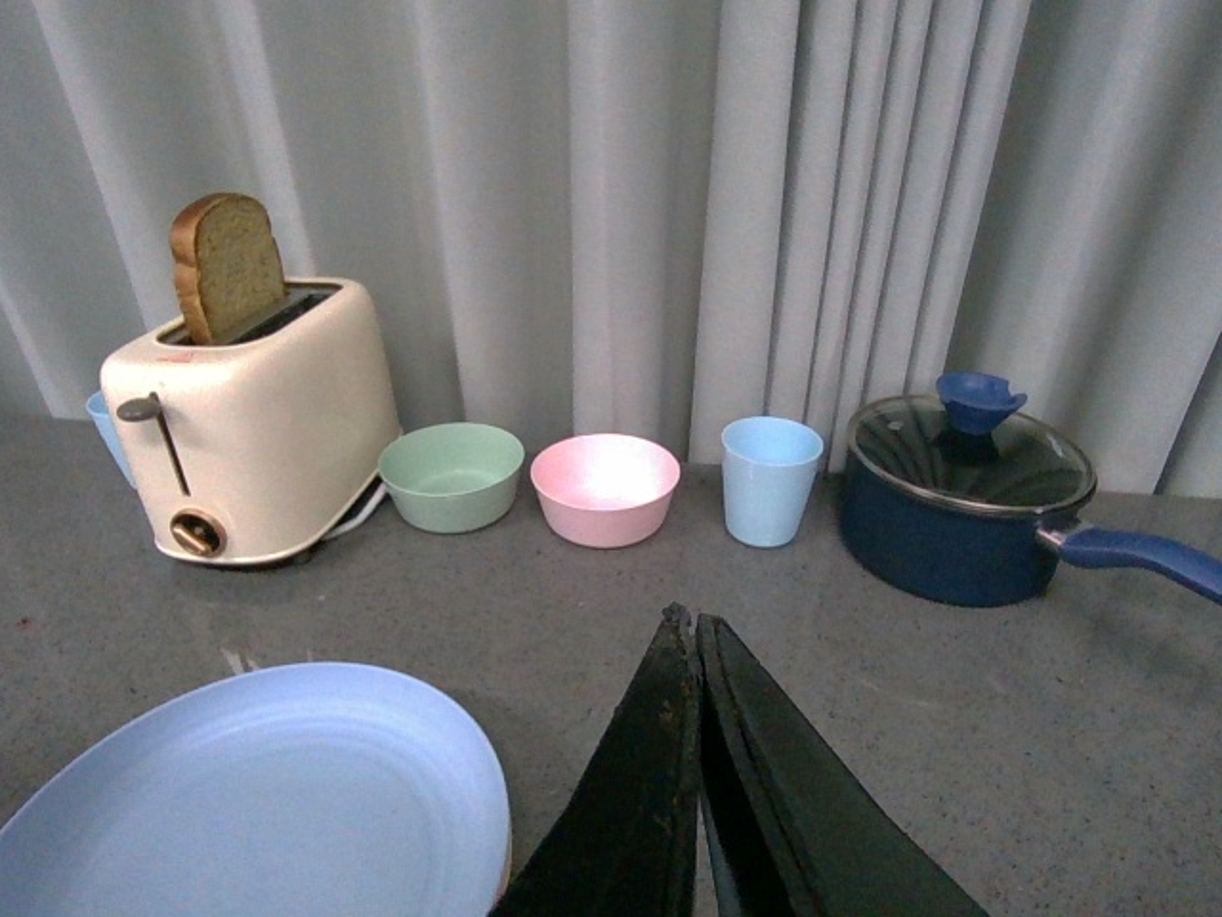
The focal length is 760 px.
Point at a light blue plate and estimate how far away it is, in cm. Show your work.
Location: (312, 788)
Edges: (41, 789), (505, 789)
Apparent size = 505 - 41 = 464 px
True size ≈ 21.1 cm
Distance = focal length * true size / apparent size = 760 * 21.1 / 464 = 34.6 cm
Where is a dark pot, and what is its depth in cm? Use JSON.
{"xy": [961, 516], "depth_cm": 48.6}
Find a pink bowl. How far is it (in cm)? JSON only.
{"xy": [604, 486], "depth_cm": 63.7}
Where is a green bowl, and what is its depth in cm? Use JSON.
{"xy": [447, 472], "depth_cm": 65.8}
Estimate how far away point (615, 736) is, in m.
0.074
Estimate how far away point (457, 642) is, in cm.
49.0
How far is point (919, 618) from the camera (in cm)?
51.2
